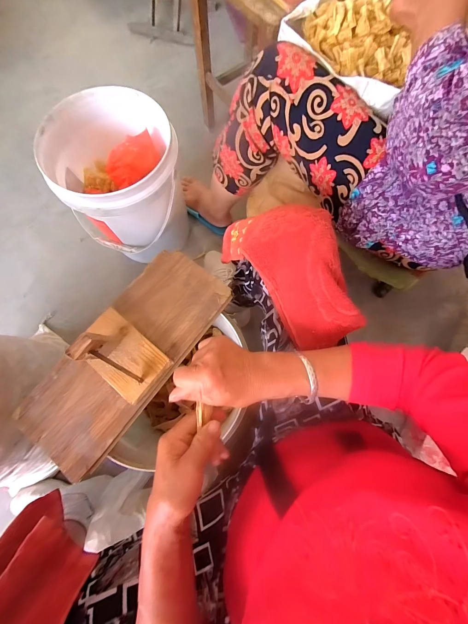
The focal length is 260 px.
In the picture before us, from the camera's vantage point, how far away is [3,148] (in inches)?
38.49

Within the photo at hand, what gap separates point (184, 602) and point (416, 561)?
0.775 ft

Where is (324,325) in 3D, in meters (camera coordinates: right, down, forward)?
(0.124, 0.019, 0.356)

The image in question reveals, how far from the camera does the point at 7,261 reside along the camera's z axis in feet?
2.736

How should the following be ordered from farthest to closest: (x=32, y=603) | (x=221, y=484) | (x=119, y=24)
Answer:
(x=119, y=24), (x=221, y=484), (x=32, y=603)

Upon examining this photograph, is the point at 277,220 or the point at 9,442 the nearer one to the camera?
the point at 277,220

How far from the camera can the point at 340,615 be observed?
198 mm

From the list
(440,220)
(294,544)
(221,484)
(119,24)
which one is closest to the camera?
(294,544)

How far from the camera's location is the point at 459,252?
0.435 meters

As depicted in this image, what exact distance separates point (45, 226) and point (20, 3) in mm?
1220

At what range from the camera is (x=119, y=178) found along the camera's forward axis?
61.9cm

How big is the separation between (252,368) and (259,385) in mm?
21

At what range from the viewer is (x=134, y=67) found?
109.6 cm

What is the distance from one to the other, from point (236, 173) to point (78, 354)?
48.1cm

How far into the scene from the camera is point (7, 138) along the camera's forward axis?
986 millimetres

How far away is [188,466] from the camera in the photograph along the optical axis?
0.275 metres

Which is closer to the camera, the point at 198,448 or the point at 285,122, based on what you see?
the point at 198,448

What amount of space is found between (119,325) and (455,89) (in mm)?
512

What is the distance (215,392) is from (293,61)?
1.638 ft

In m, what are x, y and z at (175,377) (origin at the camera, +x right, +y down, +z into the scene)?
(-0.069, 0.078, 0.304)

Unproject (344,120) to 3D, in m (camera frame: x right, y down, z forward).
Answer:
(0.178, -0.308, 0.413)

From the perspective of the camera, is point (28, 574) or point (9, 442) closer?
point (28, 574)

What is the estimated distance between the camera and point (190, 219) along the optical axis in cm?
86.0
